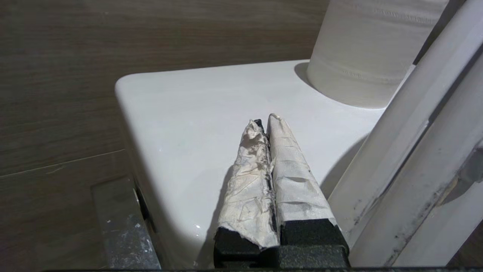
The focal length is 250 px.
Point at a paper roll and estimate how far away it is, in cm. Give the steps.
Pixel: (369, 49)
Edges: (321, 25), (414, 58)
Apparent size = √((414 - 321)² + (58 - 25)²) = 99 px
True size ≈ 8.3 cm
Depth = focal length · true size / apparent size = 250 · 8.3 / 99 = 21.0 cm
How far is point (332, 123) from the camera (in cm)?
18.9
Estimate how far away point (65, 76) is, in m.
0.26
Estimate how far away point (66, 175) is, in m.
0.34
